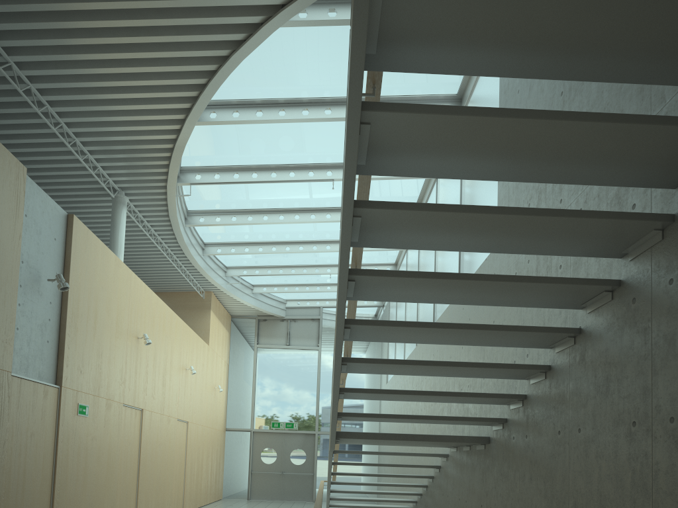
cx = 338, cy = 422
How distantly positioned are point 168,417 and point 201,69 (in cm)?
651

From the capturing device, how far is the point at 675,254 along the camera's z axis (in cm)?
262

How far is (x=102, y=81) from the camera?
6.01 meters

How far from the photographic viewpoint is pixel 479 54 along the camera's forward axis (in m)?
2.04

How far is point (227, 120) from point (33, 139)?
2.43 meters

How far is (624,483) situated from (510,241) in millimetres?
1422

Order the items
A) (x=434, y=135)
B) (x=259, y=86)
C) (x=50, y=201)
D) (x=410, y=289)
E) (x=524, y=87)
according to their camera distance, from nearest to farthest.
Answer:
(x=434, y=135)
(x=410, y=289)
(x=524, y=87)
(x=50, y=201)
(x=259, y=86)

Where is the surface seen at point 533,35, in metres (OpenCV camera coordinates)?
(0.67, -1.34, 1.94)

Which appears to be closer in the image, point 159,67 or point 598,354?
point 598,354

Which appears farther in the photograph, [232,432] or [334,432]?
[232,432]

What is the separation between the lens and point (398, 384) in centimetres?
1283

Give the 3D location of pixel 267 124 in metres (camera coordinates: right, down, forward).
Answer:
(-0.99, -4.13, 7.81)

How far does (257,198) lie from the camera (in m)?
10.1

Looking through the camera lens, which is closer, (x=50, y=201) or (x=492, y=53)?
(x=492, y=53)

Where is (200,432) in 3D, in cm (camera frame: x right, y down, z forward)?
(-339, 26, 1377)

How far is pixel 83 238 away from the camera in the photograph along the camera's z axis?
6.98 meters

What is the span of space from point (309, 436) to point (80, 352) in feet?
35.1

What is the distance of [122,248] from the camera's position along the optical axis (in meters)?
8.54

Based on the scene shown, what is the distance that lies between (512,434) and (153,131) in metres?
5.82

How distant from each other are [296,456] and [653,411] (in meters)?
14.9

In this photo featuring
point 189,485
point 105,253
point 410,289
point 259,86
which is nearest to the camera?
point 410,289

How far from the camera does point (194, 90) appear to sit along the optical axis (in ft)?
20.5

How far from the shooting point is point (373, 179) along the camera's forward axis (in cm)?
911
